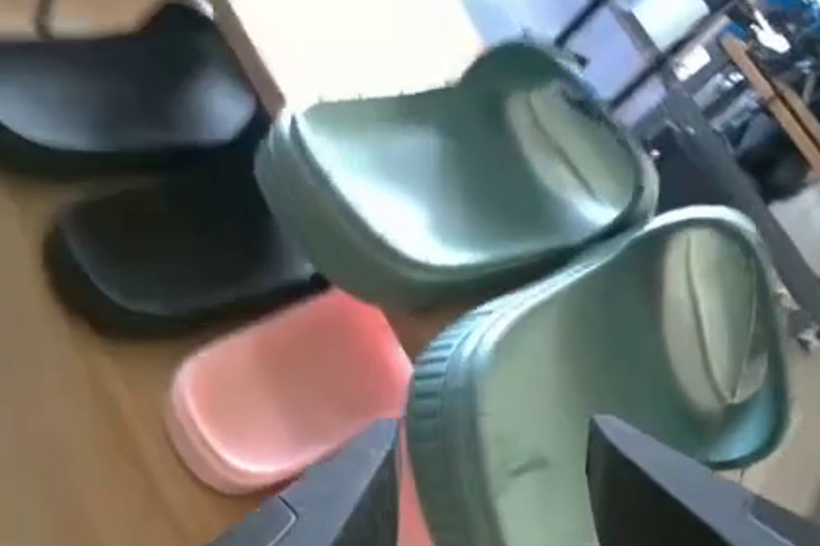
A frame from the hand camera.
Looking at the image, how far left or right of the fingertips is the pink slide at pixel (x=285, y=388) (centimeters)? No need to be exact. Roughly 9 centimeters left.
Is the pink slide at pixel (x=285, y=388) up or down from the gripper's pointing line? It's down in the gripper's frame.
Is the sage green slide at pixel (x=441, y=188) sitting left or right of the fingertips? That's left.
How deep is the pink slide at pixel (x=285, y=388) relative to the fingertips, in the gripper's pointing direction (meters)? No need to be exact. Around 0.21 meters to go.
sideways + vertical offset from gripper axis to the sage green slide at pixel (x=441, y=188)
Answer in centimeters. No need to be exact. Move 1 centimeter left and 2 centimeters up.
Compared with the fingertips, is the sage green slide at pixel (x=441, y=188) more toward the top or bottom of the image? The sage green slide at pixel (x=441, y=188) is nearer the top of the image than the fingertips.
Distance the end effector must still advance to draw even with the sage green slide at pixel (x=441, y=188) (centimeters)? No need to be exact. 16 centimeters from the fingertips.
